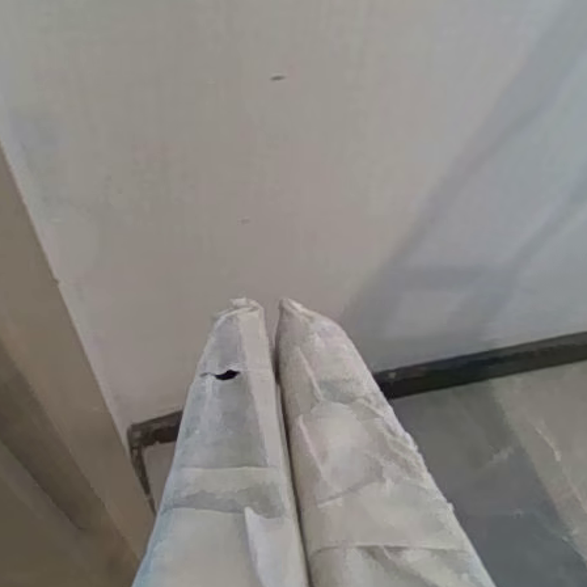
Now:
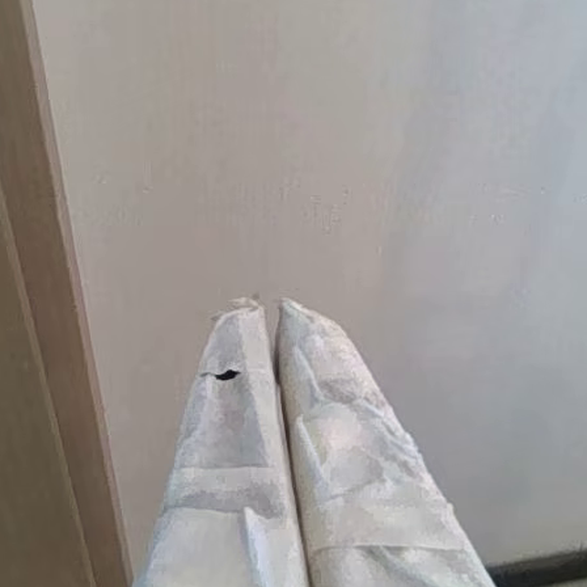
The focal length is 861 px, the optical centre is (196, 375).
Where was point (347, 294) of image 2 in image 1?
[409, 67]
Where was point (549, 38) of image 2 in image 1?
out of view
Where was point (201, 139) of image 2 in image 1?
out of view
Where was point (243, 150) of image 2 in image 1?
out of view
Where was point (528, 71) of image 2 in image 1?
out of view
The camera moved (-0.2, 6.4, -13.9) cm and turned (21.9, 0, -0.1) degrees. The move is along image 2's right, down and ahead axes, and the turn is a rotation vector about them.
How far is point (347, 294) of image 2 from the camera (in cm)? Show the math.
Same point in image 1: (409, 67)
Lens distortion: small
Corrected for the turn = (409, 67) rotated by (-21.9, 0, 0.1) degrees = (397, 409)
Parallax in y = 409 - 294 = 115 px
Pixels from centre = 409 - 375 = 34 px
Depth = (focal length × move down - pixels from centre × move ahead) / parallax = (861 × 6.4 - 34 × (-13.9)) / 115 = (5510.4 - (-472.6)) / 115 = 5983 / 115 = 52.0 cm
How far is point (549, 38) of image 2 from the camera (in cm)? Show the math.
Same point in image 1: out of view, so can't triangulate
Depth ≈ 42.0 cm
